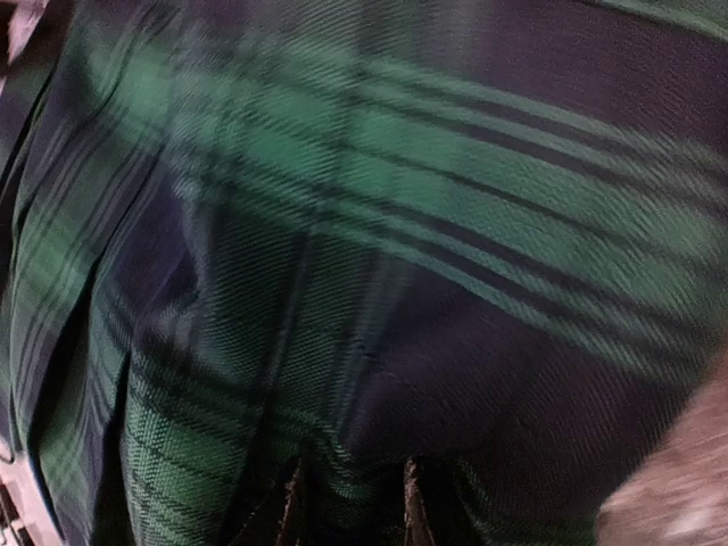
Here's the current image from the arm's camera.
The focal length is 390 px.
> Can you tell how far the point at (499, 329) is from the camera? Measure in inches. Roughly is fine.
approx. 3 inches
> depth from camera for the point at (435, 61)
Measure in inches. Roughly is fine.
approx. 3 inches
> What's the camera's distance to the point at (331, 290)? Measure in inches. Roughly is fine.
approx. 4 inches
